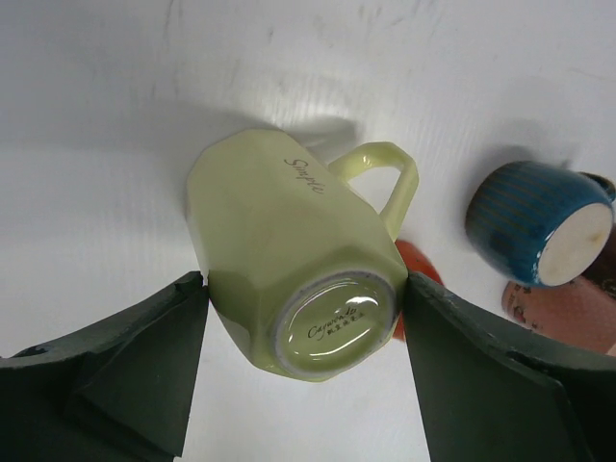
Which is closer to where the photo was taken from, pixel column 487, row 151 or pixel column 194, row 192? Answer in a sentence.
Of pixel column 487, row 151 and pixel column 194, row 192, the one in front from the camera's view is pixel column 194, row 192.
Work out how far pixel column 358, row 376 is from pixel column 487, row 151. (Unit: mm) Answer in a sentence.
Measured point to point, pixel column 358, row 376 and pixel column 487, row 151 are 211 millimetres apart.
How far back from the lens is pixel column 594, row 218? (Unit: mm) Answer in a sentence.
In this image, the depth of pixel column 594, row 218 is roughly 238 millimetres.
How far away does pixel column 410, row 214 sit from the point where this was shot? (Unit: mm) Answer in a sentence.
Along the camera's viewing axis, pixel column 410, row 214 is 264 millimetres out.
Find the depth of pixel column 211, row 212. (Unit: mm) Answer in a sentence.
Pixel column 211, row 212 has a depth from the camera of 150 millimetres.
